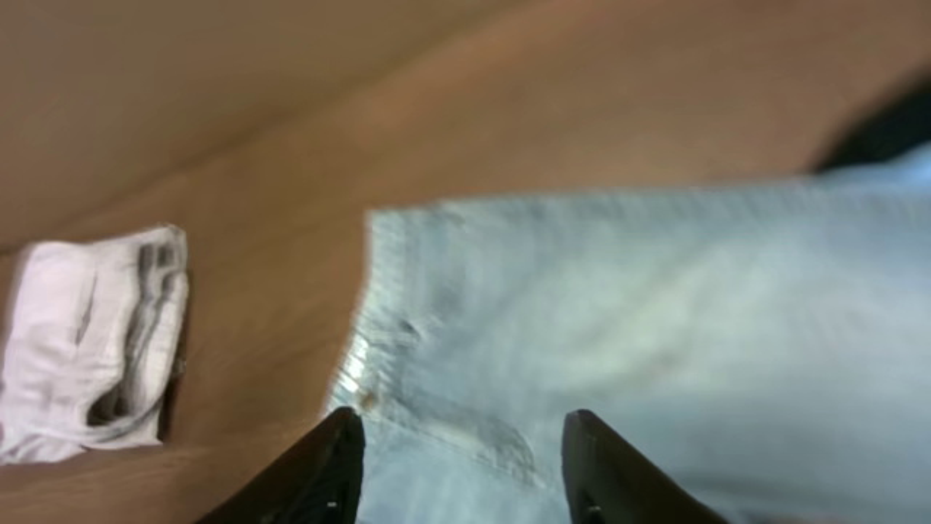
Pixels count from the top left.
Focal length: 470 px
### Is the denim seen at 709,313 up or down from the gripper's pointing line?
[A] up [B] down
[B] down

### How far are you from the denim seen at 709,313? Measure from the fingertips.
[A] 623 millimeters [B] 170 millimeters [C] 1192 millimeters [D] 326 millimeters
[D] 326 millimeters

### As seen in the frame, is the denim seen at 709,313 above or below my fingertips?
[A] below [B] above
[B] above

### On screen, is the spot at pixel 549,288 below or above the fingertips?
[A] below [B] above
[B] above

